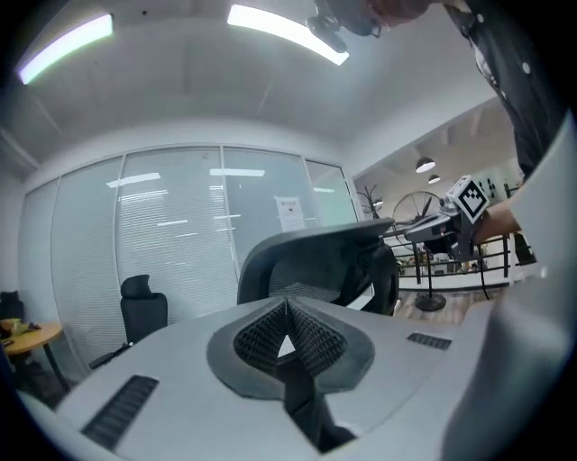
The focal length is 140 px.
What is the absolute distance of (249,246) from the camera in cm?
125.9

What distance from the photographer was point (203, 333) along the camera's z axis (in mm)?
55

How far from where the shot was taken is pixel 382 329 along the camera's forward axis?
5.4cm
